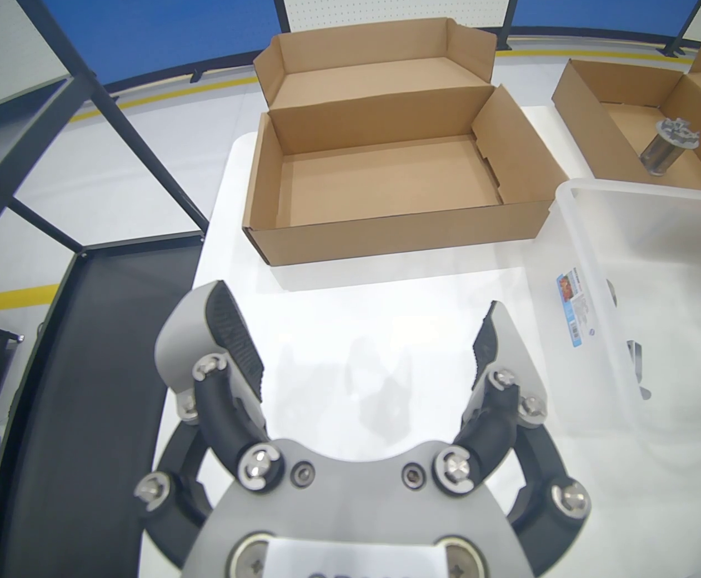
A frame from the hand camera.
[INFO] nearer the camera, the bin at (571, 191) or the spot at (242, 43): the bin at (571, 191)
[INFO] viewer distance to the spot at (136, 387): 439mm
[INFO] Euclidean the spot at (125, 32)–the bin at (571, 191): 2203mm
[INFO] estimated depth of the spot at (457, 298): 273mm
